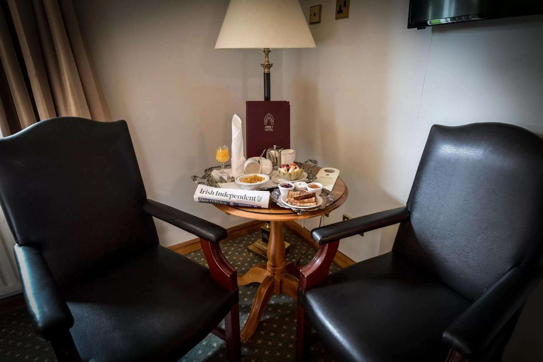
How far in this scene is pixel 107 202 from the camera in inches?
47.8

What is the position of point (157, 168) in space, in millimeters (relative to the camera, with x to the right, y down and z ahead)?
(-698, -78, 1833)

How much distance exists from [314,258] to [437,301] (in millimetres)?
444

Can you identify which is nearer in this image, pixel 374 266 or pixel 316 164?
pixel 374 266

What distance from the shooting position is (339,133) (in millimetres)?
1788

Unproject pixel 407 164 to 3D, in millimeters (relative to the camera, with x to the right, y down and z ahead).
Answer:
(667, -79, 1462)

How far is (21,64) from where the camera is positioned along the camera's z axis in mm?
1283

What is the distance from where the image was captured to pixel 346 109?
5.58 ft

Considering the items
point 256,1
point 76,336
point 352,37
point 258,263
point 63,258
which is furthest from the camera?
point 258,263

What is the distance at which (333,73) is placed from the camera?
1.73 meters

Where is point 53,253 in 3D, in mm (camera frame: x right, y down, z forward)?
(-779, 260, 1067)

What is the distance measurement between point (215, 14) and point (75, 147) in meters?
1.11

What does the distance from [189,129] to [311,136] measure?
2.62 ft

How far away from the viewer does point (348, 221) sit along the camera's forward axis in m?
1.17

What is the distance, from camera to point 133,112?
166 cm

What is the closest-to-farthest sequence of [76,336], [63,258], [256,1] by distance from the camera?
[76,336] → [63,258] → [256,1]

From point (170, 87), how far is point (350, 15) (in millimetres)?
1058

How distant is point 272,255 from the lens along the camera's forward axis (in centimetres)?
155

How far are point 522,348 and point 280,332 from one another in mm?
1013

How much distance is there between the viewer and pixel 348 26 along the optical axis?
1.57 meters

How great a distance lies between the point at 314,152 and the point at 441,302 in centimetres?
121

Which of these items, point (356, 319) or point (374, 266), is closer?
point (356, 319)

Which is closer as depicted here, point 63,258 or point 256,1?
point 63,258
